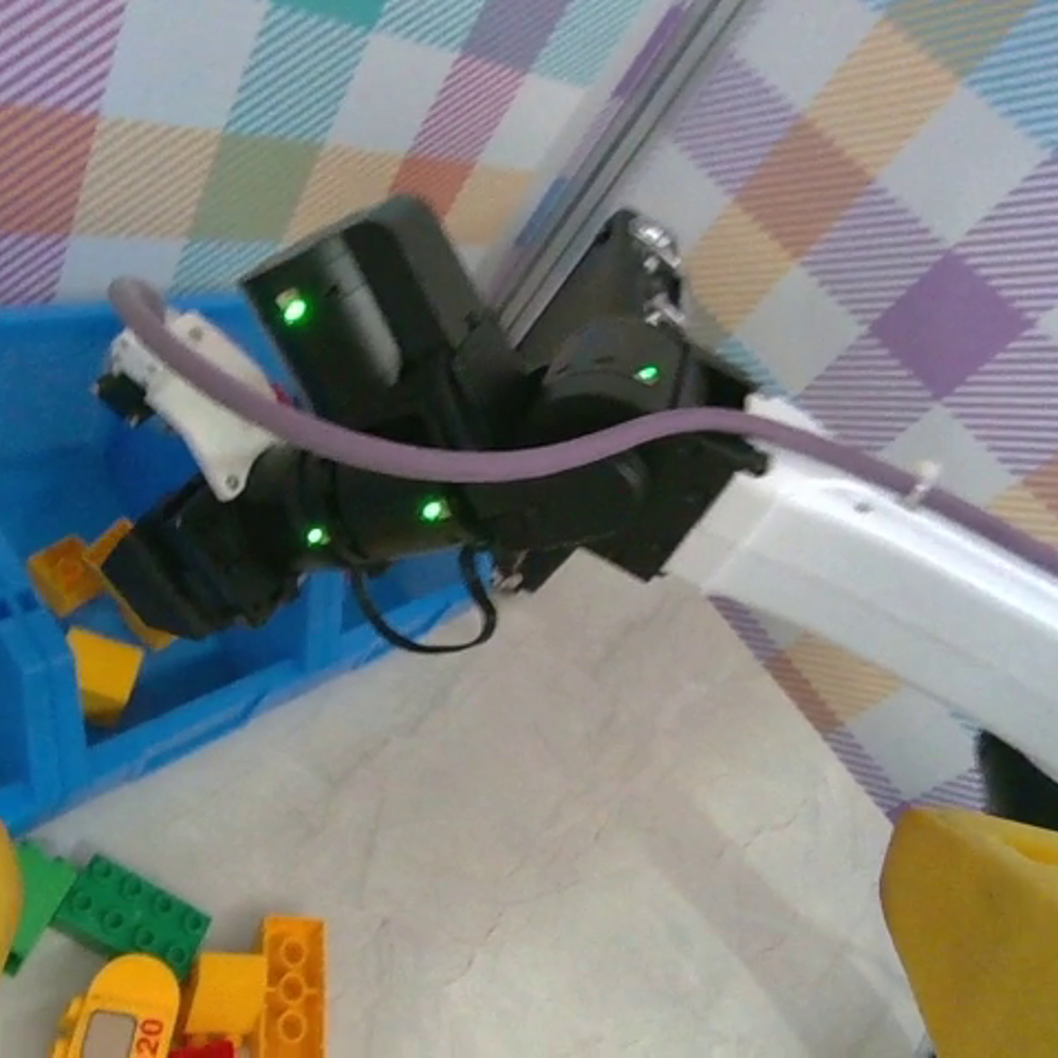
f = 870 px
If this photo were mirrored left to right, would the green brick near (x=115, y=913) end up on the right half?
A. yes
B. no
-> A
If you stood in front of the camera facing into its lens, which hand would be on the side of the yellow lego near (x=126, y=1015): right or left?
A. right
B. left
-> A
